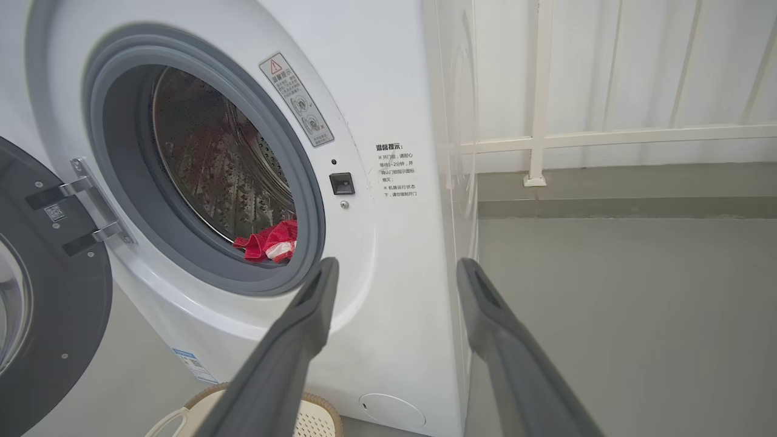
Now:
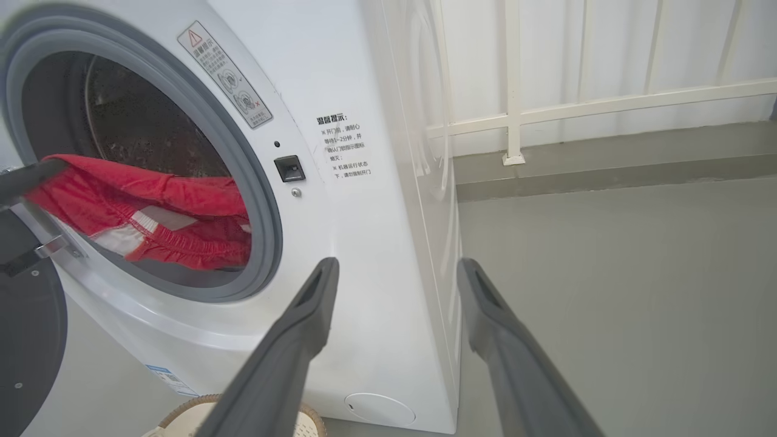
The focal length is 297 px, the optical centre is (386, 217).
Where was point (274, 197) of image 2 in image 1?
[323, 206]
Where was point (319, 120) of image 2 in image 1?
[378, 147]
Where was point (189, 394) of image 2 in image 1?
[209, 380]
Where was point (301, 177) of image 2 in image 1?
[351, 192]
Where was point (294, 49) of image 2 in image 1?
[365, 87]
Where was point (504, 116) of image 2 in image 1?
[528, 139]
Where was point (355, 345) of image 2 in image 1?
[378, 346]
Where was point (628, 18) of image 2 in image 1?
[658, 53]
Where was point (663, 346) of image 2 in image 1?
[671, 377]
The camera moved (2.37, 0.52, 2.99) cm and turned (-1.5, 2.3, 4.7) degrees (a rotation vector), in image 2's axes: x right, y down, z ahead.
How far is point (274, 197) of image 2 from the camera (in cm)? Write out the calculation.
In image 1: (323, 206)
Lens distortion: small
With the camera's turn undone = (323, 206) rotated by (1.5, -2.3, -4.7) degrees = (309, 204)
Parallax in x = 309 - 274 = 35 px
Pixels from centre = 309 - 386 = -77 px
Depth = (focal length * move right - pixels from centre * move ahead) / parallax = (297 * 2.37 - (-77) * 2.99) / 35 = (703.89 - (-230.23)) / 35 = 934.12 / 35 = 26.7 cm
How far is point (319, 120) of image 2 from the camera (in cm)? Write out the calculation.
In image 1: (378, 147)
Lens distortion: small
With the camera's turn undone = (378, 147) rotated by (1.5, -2.3, -4.7) degrees = (360, 140)
Parallax in x = 360 - 319 = 41 px
Pixels from centre = 360 - 386 = -26 px
Depth = (focal length * move right - pixels from centre * move ahead) / parallax = (297 * 2.37 - (-26) * 2.99) / 41 = (703.89 - (-77.74)) / 41 = 781.63 / 41 = 19.1 cm
